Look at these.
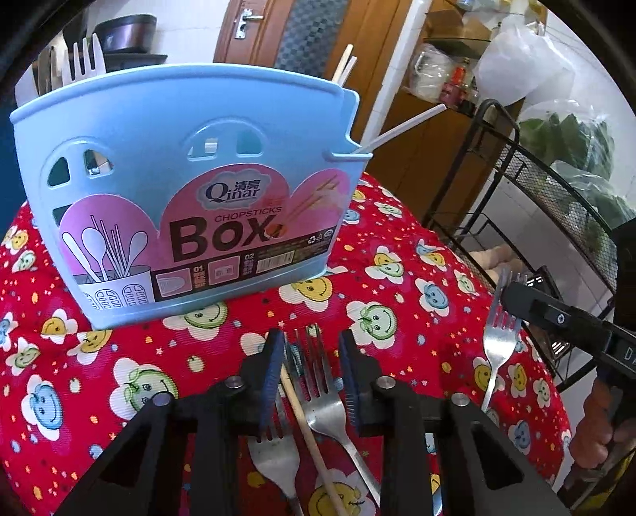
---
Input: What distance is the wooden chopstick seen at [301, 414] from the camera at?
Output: about 11.2cm
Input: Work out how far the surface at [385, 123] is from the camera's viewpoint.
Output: about 107.3cm
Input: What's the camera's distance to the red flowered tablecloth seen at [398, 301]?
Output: about 18.0cm
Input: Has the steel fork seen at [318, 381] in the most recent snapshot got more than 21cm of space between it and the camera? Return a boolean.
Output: false
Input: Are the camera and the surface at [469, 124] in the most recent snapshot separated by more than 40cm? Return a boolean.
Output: true
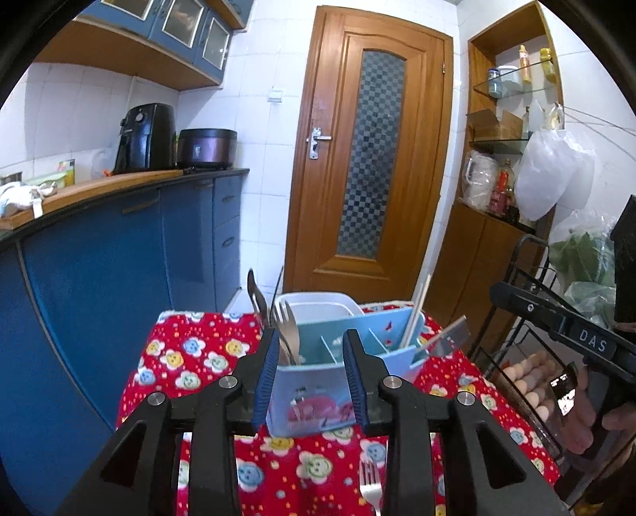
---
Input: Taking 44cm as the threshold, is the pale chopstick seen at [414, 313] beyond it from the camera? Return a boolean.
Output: false
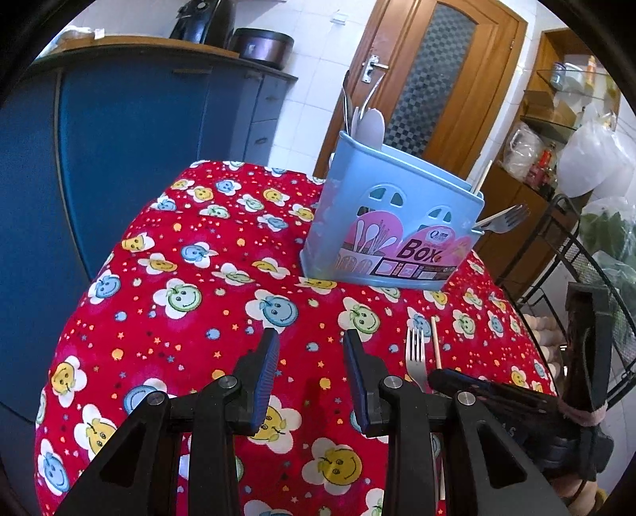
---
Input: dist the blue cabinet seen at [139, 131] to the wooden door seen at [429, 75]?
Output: about 135.6cm
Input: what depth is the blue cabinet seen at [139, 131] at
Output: about 36.6cm
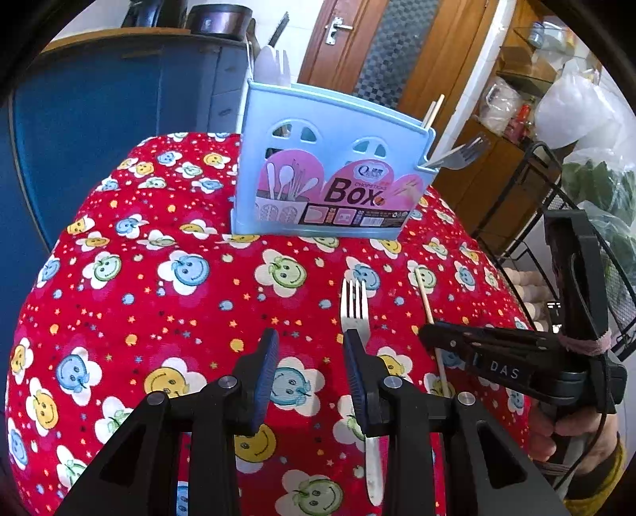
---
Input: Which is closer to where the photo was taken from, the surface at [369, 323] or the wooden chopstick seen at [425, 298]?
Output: the surface at [369, 323]
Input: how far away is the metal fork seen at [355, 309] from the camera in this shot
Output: about 19.3cm
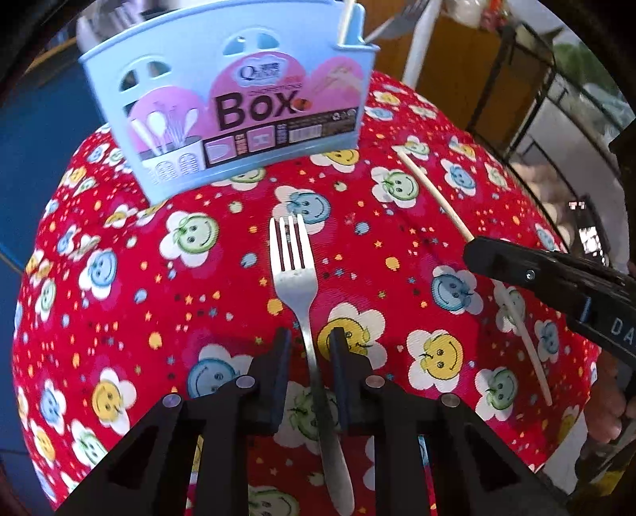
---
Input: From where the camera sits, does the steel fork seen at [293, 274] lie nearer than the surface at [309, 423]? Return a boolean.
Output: false
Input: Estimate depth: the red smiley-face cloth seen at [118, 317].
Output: about 11.6cm
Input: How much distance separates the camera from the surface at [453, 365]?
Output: about 11.6cm
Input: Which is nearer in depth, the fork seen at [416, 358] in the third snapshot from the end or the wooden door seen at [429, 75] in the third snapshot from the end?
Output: the fork
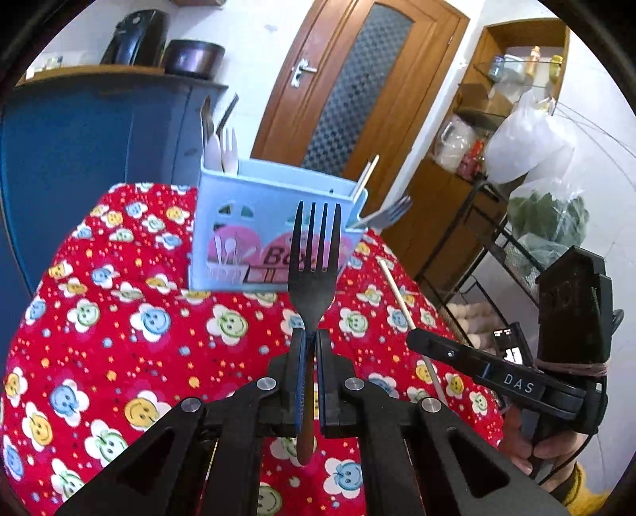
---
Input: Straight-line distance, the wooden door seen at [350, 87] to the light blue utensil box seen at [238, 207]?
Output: about 131.4cm
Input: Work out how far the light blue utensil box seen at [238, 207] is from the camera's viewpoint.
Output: about 19.7cm
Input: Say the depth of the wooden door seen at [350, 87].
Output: about 105.7cm
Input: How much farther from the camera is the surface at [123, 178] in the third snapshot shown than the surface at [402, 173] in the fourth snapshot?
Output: 19.4cm
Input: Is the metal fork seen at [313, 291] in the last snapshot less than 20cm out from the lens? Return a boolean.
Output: true
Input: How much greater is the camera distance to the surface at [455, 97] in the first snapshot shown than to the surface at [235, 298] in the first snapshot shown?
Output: about 52.8cm
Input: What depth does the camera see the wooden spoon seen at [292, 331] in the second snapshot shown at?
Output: about 23.5cm
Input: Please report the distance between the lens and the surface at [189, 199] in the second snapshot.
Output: about 77.2cm
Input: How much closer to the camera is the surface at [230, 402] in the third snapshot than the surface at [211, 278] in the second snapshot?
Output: 102.8cm
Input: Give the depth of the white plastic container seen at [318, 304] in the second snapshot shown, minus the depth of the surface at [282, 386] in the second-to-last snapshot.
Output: 32.4cm
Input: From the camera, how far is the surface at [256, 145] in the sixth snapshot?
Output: about 123.5cm
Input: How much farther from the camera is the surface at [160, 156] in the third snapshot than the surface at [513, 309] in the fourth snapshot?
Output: 23.1cm
